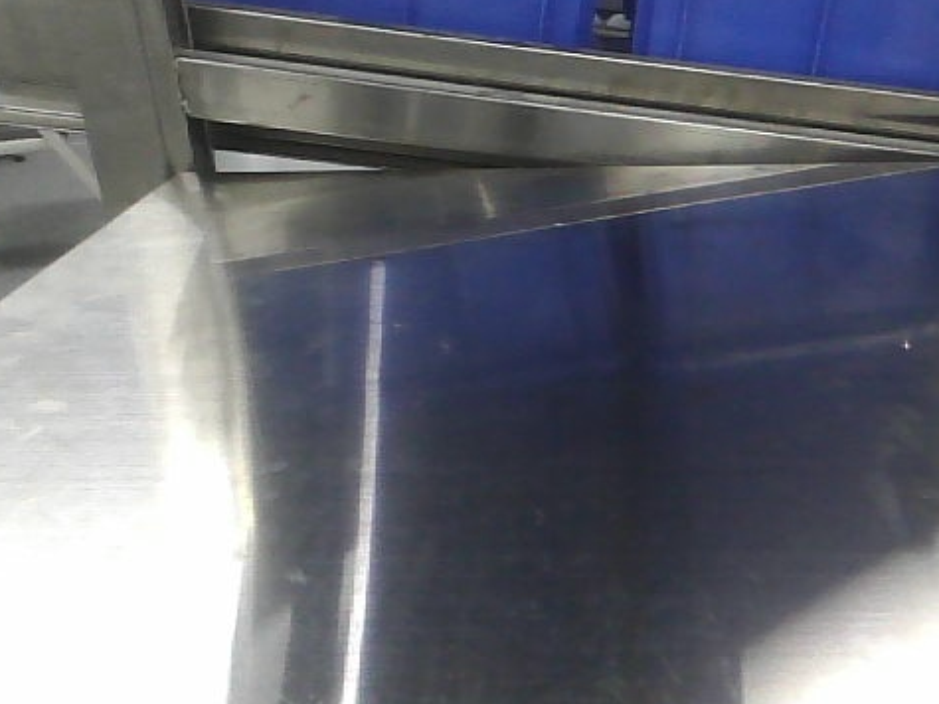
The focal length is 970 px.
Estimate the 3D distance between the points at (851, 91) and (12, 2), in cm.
58.9
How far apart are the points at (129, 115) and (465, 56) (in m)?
0.227
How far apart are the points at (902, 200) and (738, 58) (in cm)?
16.7
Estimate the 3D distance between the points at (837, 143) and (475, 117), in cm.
25.6
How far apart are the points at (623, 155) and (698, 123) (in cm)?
6.5
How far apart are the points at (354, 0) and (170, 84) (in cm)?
15.0
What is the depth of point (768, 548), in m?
0.293
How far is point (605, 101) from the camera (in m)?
0.693
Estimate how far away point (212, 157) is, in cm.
70.1
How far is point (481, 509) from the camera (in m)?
0.313
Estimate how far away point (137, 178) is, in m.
0.656
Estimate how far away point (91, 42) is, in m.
0.625
